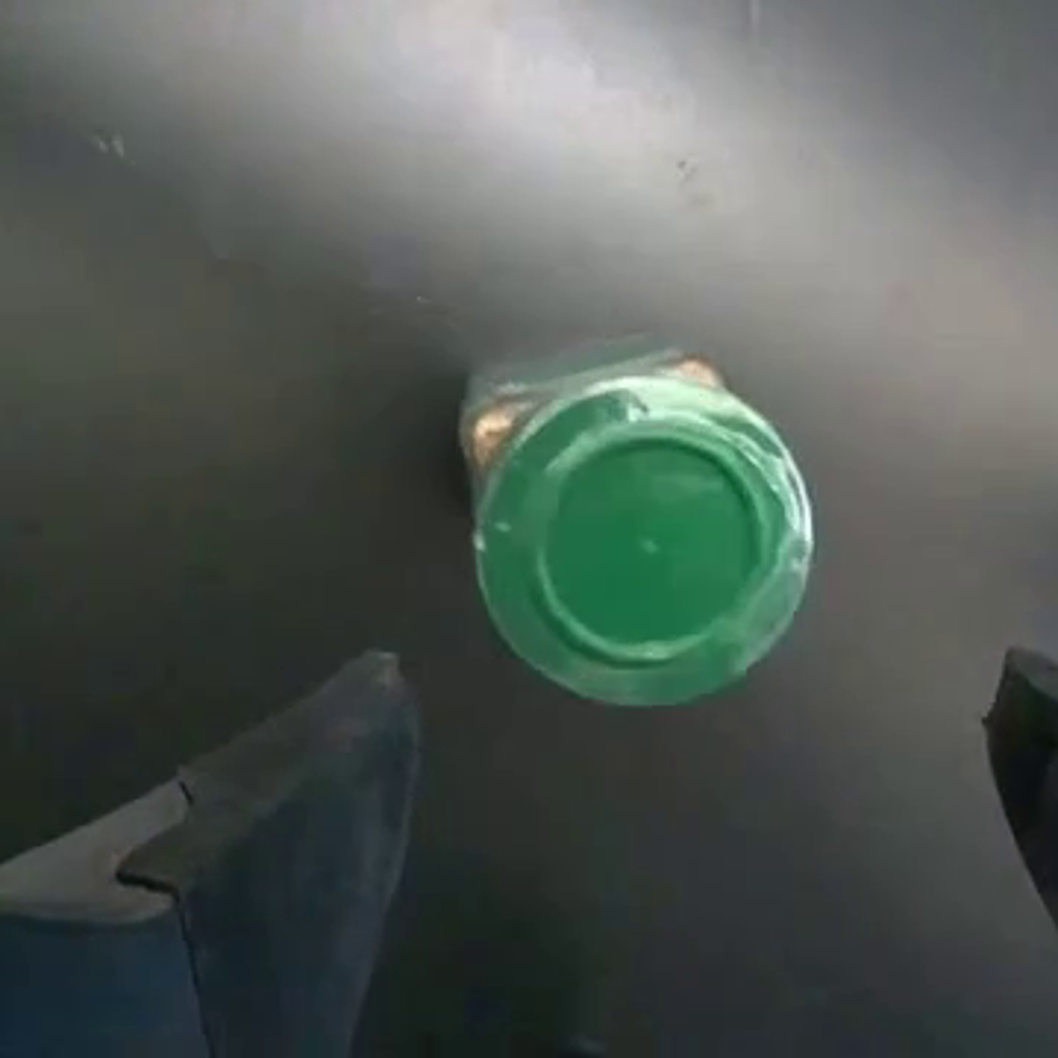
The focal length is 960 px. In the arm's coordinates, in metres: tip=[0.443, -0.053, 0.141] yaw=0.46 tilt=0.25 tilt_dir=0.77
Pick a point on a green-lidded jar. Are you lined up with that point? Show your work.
Green-lidded jar: pixel (636, 542)
Where the gripper would land: (659, 649)
Error right in the image ≈ -0.003 m
Error up in the image ≈ 0.015 m
Image right, in the arm's axes = (cos(yaw), sin(yaw)) = (cos(0.46), sin(0.46)) = (0.896, 0.444)
Image up, in the arm's axes = (-sin(yaw), cos(yaw)) = (-0.444, 0.896)
Move = error right × image right + error up × image up = -0.003 × (0.896, 0.444) + 0.015 × (-0.444, 0.896) = (-0.009, 0.012) m
Goal = tip + move = (0.443, -0.053) + (-0.009, 0.012) = (0.434, -0.041) m
Length of the move = √((-0.009)² + 0.012²) = 0.015 m
Lined up (within 0.02 m)? 0.015 < 0.02, so yes
